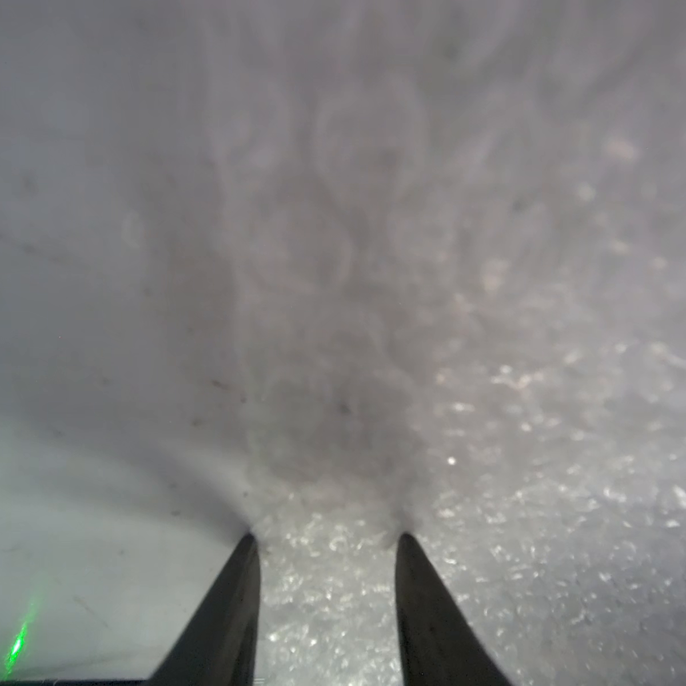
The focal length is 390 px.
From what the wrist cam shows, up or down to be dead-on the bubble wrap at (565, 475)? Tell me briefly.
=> Up, in the camera frame.
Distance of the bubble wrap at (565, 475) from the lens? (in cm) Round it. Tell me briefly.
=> 9 cm or so.
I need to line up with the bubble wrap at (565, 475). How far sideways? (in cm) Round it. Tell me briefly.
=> Looks like 5 cm right.
